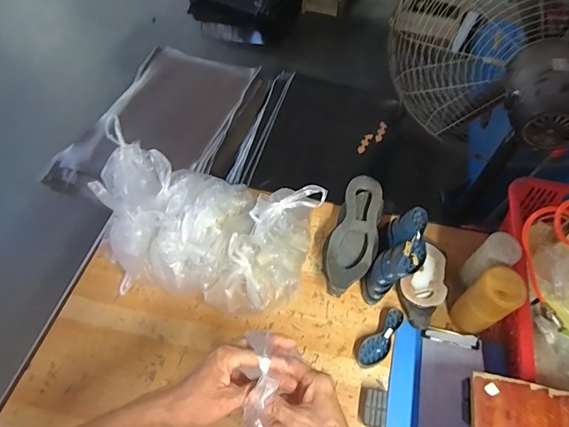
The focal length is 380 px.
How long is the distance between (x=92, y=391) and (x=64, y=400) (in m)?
0.049

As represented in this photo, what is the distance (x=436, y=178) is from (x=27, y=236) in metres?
1.985

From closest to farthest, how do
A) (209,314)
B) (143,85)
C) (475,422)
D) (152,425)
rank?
1. (152,425)
2. (475,422)
3. (209,314)
4. (143,85)

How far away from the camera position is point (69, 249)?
1823mm

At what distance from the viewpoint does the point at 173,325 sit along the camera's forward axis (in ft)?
2.841

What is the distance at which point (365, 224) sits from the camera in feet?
2.875

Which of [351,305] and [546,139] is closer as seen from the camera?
[546,139]

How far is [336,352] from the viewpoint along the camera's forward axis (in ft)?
2.714

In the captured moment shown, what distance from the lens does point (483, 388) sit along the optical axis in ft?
1.942

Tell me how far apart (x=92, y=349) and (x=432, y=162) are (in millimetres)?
1700

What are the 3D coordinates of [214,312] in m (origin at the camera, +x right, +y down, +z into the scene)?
(-0.146, 0.207, 0.867)

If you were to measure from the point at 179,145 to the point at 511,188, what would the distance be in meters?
1.311

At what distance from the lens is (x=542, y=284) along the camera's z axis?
2.603ft

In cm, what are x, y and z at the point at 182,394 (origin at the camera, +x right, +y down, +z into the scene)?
(-11.1, 19.7, 46.2)

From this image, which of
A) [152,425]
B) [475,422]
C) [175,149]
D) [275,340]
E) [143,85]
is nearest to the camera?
[152,425]

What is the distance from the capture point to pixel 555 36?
664 millimetres

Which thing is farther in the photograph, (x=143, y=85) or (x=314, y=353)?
(x=143, y=85)

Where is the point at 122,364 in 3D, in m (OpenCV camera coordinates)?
(-0.317, 0.293, 0.830)

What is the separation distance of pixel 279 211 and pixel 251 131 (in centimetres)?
107.7

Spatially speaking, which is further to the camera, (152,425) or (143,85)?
(143,85)

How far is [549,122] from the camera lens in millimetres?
648

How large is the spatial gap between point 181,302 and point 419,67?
785 mm

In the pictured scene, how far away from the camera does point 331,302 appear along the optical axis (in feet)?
2.890
